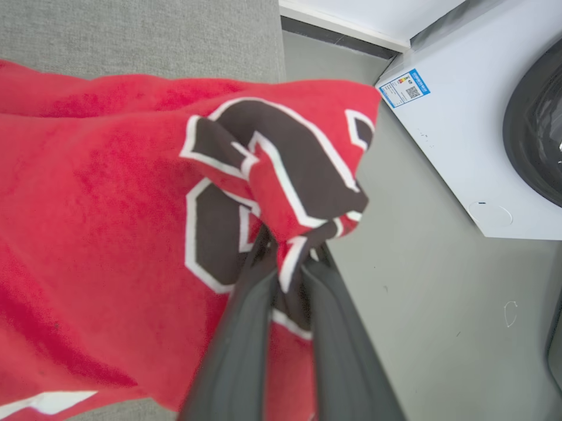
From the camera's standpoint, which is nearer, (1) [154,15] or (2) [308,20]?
(1) [154,15]

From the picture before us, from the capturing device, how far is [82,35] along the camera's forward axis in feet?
0.484

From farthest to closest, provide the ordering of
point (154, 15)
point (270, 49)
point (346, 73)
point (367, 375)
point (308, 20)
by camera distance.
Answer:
point (346, 73)
point (308, 20)
point (270, 49)
point (154, 15)
point (367, 375)

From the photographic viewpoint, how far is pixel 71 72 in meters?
0.145

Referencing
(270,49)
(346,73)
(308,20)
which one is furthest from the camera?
(346,73)

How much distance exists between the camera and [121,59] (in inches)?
6.16

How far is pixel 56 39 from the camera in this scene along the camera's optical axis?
14.1 centimetres

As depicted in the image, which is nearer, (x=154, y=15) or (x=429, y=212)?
(x=154, y=15)

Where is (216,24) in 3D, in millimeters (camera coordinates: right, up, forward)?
(-44, 125, 189)

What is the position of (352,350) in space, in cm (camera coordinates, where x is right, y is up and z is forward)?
(1.4, -2.9, 5.8)

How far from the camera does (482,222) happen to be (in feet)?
2.828

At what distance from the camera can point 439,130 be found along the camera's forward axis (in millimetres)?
726

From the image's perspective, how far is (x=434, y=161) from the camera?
0.800m

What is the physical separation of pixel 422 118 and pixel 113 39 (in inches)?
29.39

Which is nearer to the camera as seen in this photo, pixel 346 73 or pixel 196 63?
pixel 196 63

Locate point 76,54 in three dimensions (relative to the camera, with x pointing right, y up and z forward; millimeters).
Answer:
(-107, 82, 146)

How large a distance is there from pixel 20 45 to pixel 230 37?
0.384 feet

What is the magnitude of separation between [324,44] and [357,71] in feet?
0.370

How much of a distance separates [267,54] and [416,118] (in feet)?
2.154

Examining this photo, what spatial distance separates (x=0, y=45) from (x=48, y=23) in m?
0.025

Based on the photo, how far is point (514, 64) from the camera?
1.663ft

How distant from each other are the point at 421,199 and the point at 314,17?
536mm

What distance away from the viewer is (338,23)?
0.650 m
